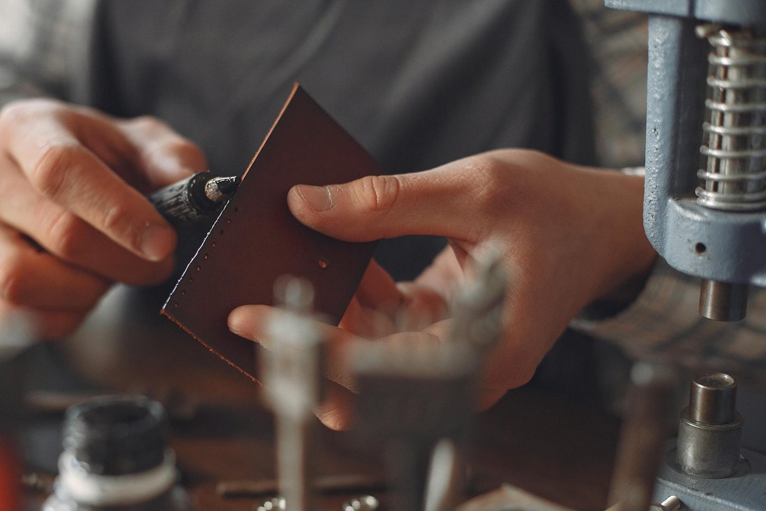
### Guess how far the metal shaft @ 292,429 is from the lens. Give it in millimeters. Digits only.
413

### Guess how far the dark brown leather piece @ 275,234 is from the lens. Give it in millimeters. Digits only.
592

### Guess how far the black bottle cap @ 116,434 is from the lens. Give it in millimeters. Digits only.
438

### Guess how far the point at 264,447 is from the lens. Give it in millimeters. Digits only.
710

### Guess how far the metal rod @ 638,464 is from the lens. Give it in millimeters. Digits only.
420

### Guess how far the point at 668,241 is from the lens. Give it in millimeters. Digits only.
519

